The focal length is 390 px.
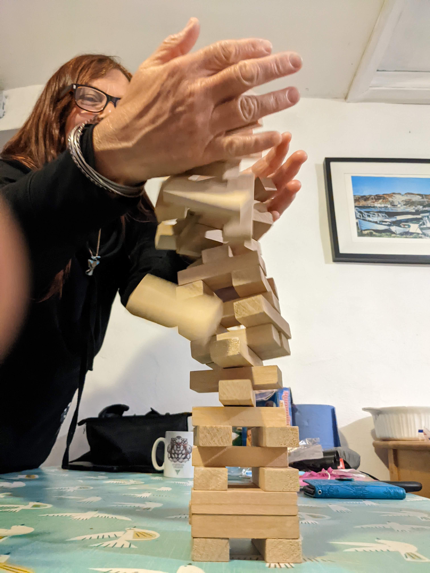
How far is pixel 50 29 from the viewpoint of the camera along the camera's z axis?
1.68m

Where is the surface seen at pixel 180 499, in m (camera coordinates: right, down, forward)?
(-0.06, 0.38, 0.69)

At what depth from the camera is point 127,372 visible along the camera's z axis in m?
1.56

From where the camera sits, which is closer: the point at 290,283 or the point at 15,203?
the point at 15,203

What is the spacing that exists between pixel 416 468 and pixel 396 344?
481 mm

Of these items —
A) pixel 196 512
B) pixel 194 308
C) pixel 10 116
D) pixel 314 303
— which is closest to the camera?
pixel 196 512

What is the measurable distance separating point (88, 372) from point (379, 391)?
115 cm

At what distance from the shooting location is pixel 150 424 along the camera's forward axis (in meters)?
1.14

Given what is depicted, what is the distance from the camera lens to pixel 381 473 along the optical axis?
140cm

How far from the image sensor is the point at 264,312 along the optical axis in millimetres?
443

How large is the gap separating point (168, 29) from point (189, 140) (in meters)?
1.58

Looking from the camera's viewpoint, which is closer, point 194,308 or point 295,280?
point 194,308

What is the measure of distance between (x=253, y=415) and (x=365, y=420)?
1.22 m

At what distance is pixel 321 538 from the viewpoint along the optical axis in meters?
0.46

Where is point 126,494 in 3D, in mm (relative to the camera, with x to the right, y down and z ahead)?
(-165, 390, 720)

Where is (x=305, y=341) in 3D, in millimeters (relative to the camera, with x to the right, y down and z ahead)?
(369, 224, 1568)

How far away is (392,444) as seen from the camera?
1.26 metres

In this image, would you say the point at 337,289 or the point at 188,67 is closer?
the point at 188,67

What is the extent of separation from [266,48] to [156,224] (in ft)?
2.26

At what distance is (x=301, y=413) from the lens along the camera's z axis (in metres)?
1.32

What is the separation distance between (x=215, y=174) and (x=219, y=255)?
0.33 feet

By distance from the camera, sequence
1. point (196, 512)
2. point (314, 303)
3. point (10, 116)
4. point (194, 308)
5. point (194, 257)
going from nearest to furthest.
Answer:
point (196, 512)
point (194, 308)
point (194, 257)
point (314, 303)
point (10, 116)

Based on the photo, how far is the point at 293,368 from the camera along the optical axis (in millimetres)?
1531
